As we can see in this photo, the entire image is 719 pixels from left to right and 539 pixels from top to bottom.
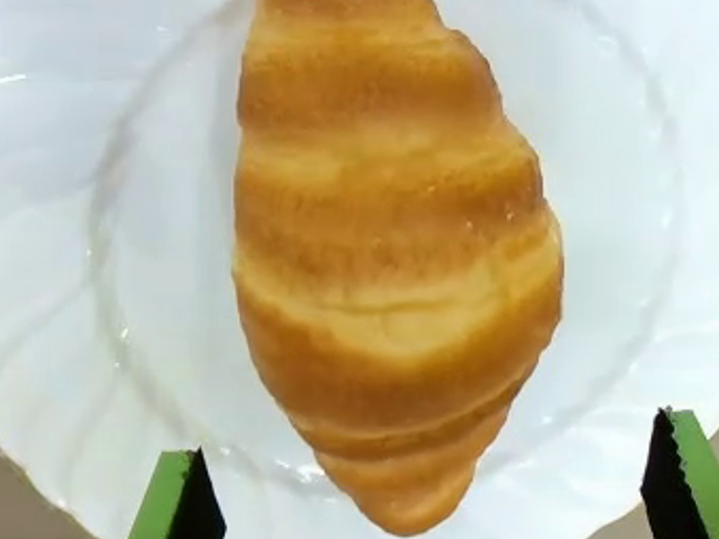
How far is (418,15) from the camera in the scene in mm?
135

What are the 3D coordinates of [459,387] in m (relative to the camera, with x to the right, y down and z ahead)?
(0.019, 0.023, 0.147)

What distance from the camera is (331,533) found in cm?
21.1

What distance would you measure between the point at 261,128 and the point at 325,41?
2.0cm

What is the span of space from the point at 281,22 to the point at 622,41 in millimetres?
78

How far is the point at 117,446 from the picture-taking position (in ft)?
0.612

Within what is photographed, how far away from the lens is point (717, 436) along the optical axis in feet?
0.794

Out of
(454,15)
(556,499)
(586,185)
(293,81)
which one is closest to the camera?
(293,81)

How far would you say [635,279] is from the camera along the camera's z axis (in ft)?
0.621

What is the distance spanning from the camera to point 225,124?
15.7 centimetres

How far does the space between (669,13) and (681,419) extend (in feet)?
0.293

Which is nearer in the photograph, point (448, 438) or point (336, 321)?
point (336, 321)

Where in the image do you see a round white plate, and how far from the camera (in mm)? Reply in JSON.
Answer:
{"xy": [45, 122], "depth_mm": 148}

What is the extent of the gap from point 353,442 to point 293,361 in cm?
2.7

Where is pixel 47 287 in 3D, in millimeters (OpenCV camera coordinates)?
(-71, 4, 165)

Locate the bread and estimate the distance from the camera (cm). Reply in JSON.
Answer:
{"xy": [395, 236], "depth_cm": 13.3}

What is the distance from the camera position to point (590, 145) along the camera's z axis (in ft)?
0.561

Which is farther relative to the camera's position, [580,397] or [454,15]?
[580,397]

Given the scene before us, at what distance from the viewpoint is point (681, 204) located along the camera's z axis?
7.12 inches
